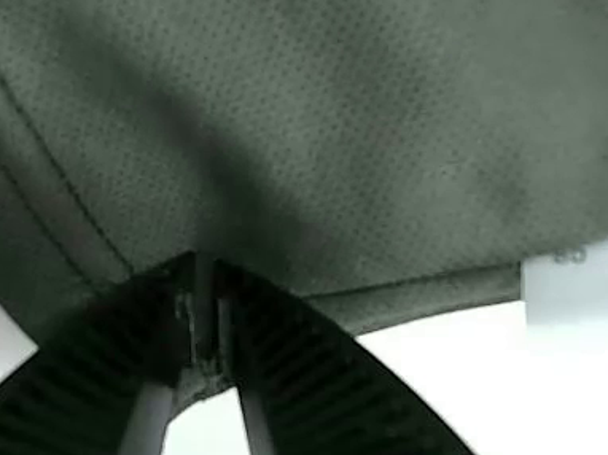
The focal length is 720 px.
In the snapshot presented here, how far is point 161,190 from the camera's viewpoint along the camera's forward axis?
13.9 cm

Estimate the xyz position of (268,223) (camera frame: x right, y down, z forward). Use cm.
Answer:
(-0.7, -0.1, 14.3)

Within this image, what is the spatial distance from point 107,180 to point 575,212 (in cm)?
9.1

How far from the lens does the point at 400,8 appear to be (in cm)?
12.1

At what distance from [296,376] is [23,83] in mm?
71

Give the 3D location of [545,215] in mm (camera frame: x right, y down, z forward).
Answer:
(47, -3, 146)

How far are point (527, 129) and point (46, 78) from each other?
3.48 inches

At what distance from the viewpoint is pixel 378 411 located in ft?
0.31

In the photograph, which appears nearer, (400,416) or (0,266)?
(400,416)

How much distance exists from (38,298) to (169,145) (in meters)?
0.05

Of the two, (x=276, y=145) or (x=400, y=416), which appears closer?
(x=400, y=416)

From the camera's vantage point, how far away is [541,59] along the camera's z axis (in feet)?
0.43

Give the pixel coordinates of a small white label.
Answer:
(583, 274)

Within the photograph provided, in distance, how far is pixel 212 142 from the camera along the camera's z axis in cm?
13.3

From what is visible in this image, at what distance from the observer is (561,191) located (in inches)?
5.66

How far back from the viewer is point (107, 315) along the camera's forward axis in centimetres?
11.1

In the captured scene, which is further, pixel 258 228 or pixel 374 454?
pixel 258 228

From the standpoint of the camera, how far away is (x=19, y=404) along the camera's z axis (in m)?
0.09
